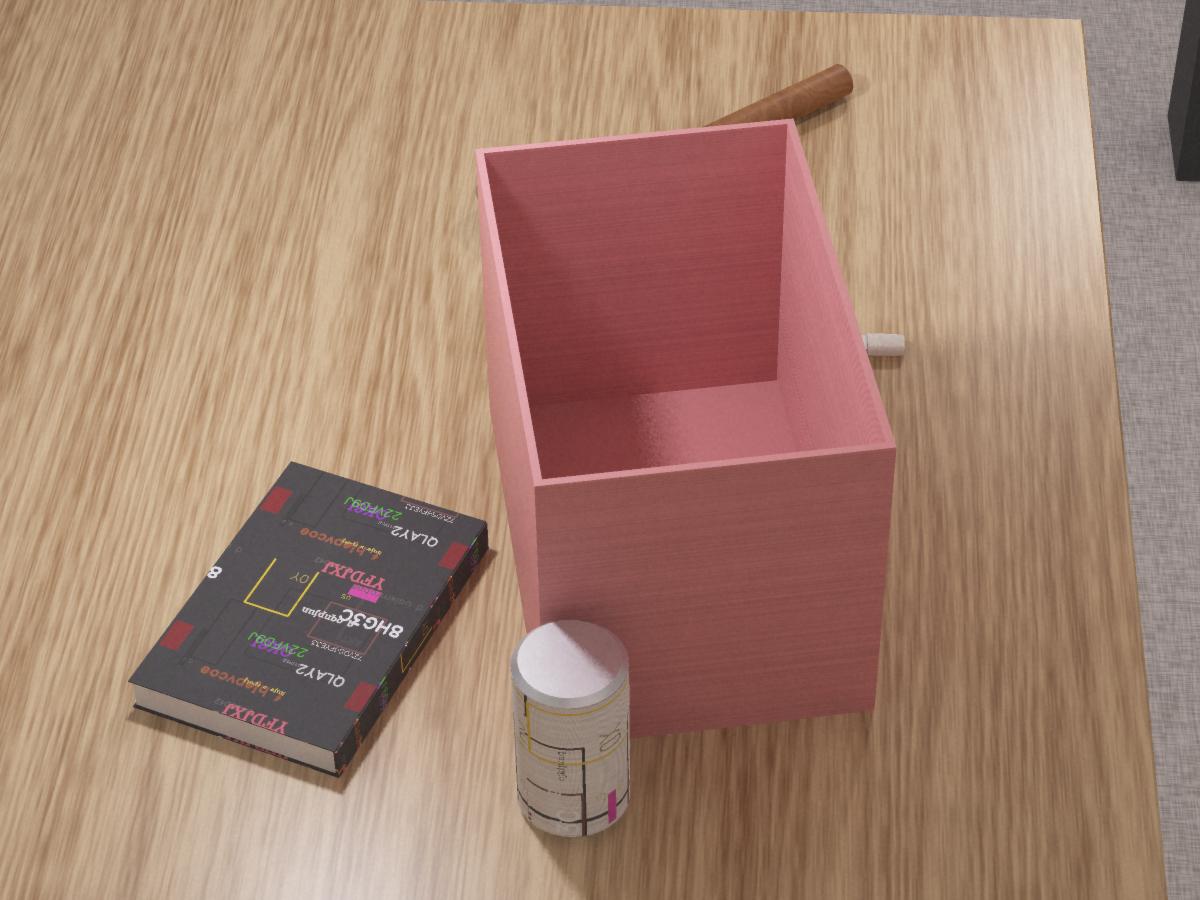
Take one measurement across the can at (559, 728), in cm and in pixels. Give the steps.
True span ≈ 6.5 cm
Endpoints: (514, 730), (629, 727)
Span in the image = √((629 − 514)² + (730 − 727)²) = 115 px
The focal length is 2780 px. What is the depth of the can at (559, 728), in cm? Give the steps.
Depth = focal length × true span ÷ span in the image = 2780 × 6.5 ÷ 115 = 157.1 cm
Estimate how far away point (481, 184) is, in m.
1.695
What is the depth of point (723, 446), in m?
1.840
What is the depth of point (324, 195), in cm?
204.1
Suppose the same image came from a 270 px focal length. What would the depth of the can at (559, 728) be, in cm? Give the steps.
Depth = focal length × true span ÷ span in the image = 270 × 6.5 ÷ 115 = 15.3 cm
